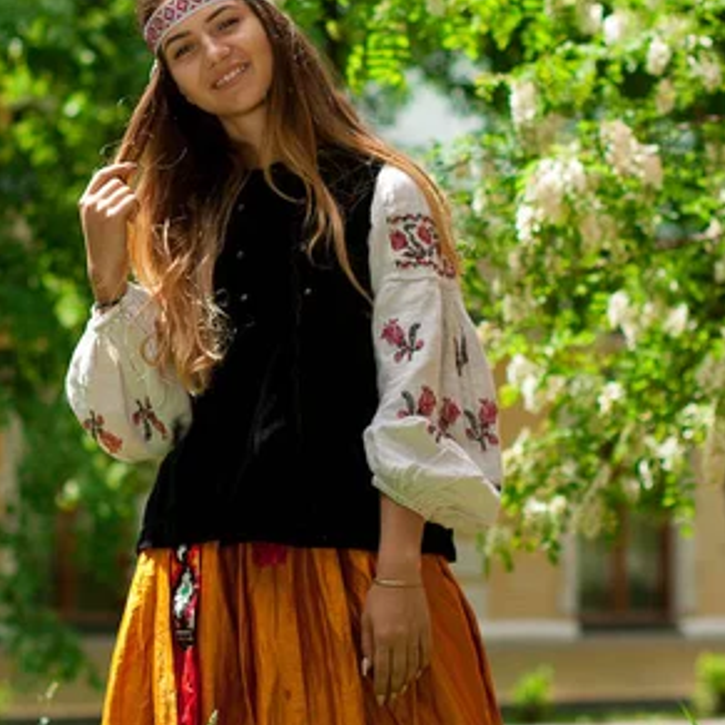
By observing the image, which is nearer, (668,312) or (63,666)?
(668,312)

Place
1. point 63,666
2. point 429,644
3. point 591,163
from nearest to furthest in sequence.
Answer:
point 429,644 → point 591,163 → point 63,666

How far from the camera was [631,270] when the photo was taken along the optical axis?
6898mm

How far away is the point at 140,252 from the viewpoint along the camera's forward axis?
3456mm

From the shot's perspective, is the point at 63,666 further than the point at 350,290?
Yes

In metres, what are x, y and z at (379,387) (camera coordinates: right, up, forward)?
(0.02, -0.04, 3.25)

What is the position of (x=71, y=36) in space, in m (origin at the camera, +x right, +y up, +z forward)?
(-1.34, 1.50, 10.32)

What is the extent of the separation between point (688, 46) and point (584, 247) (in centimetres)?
71

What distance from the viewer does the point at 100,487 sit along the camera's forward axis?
1124cm

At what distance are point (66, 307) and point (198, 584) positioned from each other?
9187mm

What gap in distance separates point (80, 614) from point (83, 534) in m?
8.26

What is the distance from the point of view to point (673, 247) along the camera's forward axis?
6.89 meters

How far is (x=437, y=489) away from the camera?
315 cm

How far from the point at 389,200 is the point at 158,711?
2.68 ft

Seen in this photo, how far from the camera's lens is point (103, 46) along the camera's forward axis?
37.6 ft

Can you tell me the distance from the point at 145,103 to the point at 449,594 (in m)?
0.90

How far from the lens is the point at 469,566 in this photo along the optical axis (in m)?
18.6

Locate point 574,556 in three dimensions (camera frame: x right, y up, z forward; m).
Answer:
(2.04, -1.88, 21.88)

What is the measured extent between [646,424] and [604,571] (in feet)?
50.7

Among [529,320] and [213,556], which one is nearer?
[213,556]

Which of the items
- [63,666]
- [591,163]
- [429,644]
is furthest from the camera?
[63,666]

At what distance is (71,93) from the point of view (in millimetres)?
11763

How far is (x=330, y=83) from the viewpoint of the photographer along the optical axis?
139 inches
